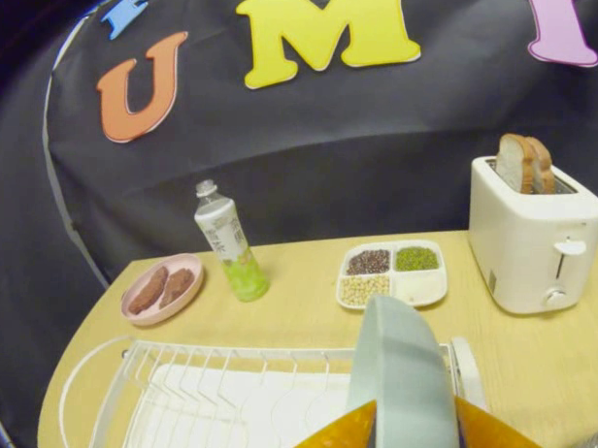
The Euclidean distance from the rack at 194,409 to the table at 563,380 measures 0.43 m.
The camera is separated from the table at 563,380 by 0.19 m.
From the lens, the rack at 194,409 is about 0.31 m away.
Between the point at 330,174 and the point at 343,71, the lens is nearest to the point at 343,71.
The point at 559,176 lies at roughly 0.30 m from the camera.
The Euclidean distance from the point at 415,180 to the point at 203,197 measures 0.41 m.
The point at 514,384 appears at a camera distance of 0.22 m.
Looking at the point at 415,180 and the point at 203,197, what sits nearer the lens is the point at 203,197.
